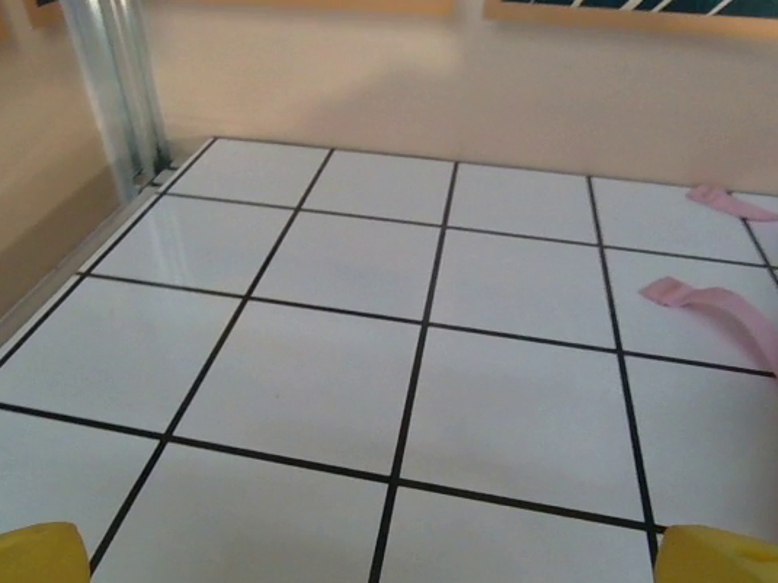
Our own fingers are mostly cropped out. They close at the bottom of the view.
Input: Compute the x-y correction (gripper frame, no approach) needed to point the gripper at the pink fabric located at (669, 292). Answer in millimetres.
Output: right 172 mm, down 44 mm
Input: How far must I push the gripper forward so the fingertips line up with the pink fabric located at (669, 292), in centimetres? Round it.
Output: 24 cm
